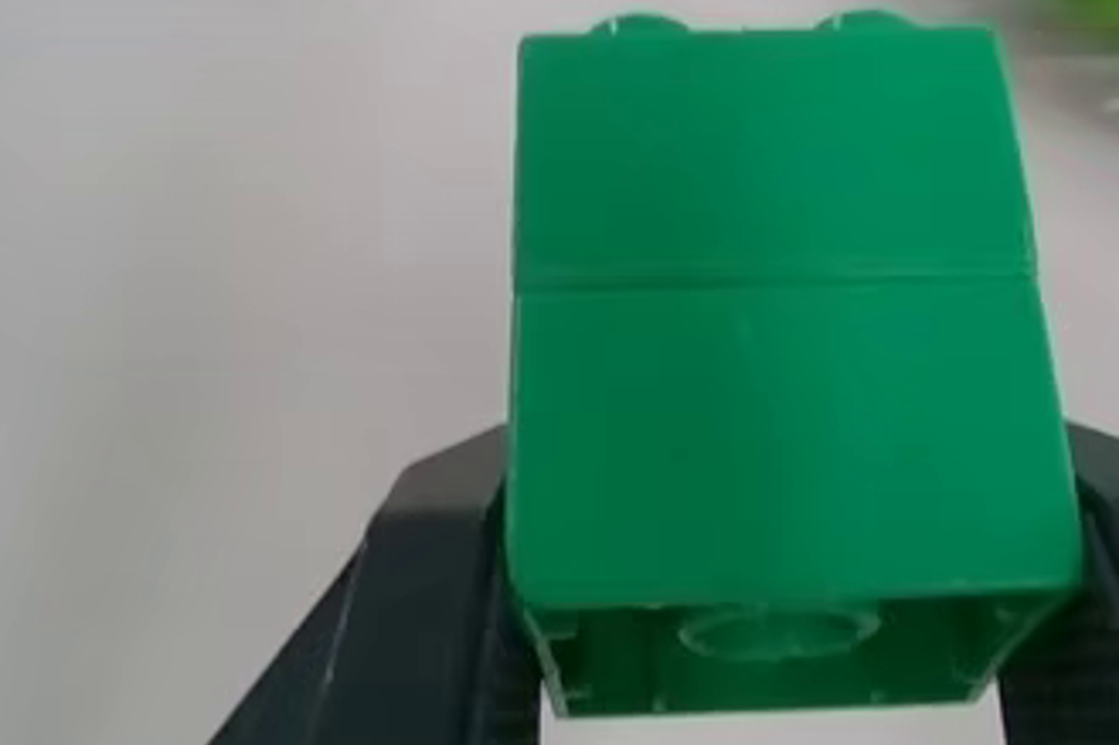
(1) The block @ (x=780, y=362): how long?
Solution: Probably 4.5 cm.
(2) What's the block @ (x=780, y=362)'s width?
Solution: My estimate is 3.1 cm.
